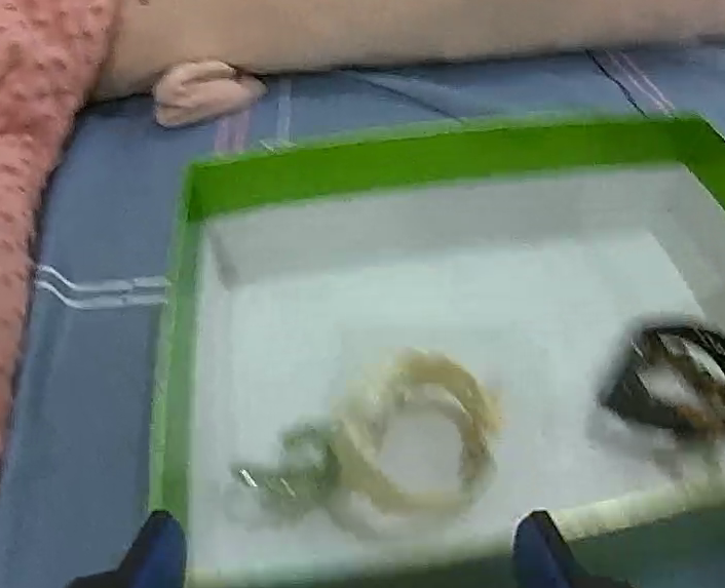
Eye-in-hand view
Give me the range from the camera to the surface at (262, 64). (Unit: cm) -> That's 48.1 centimeters.
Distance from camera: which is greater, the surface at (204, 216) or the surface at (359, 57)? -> The surface at (359, 57) is farther.
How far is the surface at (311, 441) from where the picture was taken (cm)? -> The depth is 26.1 centimeters.
